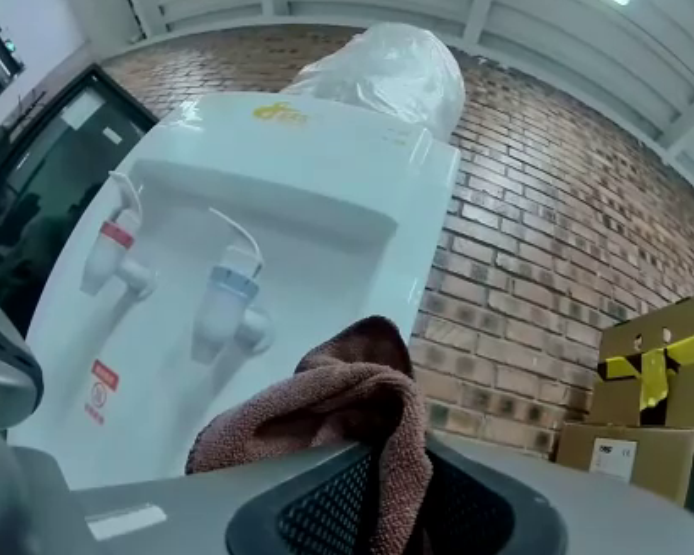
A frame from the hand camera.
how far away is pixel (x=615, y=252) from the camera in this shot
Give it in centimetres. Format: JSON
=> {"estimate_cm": 58}
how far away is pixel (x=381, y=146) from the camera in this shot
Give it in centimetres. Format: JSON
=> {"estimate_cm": 18}
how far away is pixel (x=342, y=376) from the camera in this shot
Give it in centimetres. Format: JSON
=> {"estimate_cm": 10}
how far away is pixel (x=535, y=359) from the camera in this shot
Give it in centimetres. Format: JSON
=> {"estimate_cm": 48}
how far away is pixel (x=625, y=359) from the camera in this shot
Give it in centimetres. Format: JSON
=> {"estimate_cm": 30}
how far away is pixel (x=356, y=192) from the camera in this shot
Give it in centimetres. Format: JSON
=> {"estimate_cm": 16}
